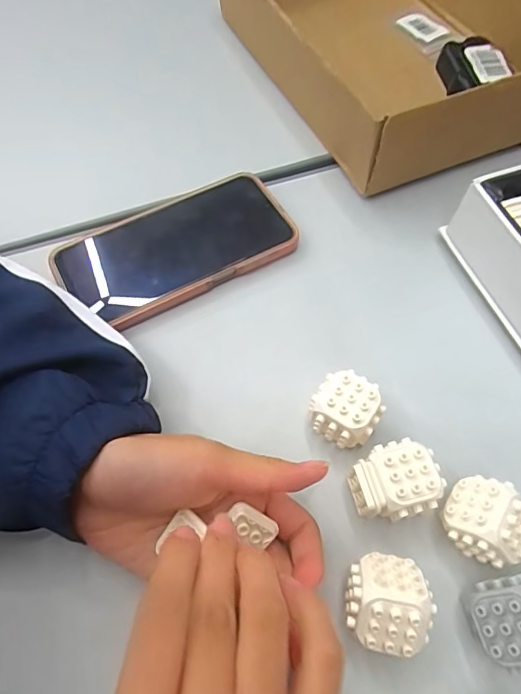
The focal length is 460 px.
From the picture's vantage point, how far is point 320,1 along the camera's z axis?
19.79 inches

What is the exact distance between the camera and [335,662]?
0.15 meters

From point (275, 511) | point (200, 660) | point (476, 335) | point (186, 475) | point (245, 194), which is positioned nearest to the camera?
point (200, 660)

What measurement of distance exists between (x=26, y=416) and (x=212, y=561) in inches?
4.44

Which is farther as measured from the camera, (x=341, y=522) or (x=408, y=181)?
(x=408, y=181)

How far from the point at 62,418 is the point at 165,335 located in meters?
0.10

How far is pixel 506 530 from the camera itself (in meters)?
0.22

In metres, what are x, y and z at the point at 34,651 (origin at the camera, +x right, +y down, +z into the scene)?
(-0.113, 0.153, 0.233)

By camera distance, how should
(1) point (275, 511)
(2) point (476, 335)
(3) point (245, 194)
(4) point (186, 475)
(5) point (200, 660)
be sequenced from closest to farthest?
(5) point (200, 660) → (4) point (186, 475) → (1) point (275, 511) → (2) point (476, 335) → (3) point (245, 194)

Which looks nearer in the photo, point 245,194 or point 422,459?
point 422,459

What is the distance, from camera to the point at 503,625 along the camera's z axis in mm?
206

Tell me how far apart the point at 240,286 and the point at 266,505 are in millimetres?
157

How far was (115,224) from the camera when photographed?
13.60 inches

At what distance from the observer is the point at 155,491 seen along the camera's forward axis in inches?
8.17

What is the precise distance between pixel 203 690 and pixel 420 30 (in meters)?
0.54

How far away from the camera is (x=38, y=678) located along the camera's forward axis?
0.749ft

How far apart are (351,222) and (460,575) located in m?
0.25

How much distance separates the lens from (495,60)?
393 millimetres

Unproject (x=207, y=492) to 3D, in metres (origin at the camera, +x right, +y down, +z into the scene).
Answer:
(-0.025, 0.067, 0.215)

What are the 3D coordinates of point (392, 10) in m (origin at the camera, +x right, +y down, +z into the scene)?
(0.136, -0.347, 0.479)

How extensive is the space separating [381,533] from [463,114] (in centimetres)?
28.5

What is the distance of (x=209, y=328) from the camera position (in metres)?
0.32

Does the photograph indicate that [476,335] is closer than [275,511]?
No
